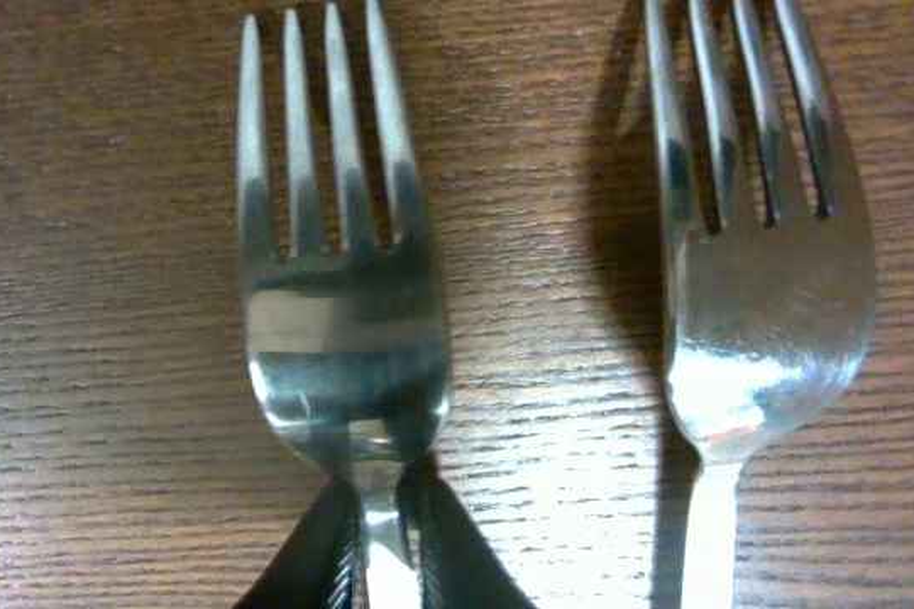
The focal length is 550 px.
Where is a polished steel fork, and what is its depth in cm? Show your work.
Position in the image: (769, 279)
Edges: (666, 305), (874, 293)
Apparent span = √((874 - 666)² + (305 - 293)²) = 208 px
Real span ≈ 2.6 cm
Depth = focal length × real span / apparent span = 550 × 2.6 / 208 = 6.9 cm
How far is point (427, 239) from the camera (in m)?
0.077
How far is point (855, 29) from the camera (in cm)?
7.8
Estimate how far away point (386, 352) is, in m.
0.076
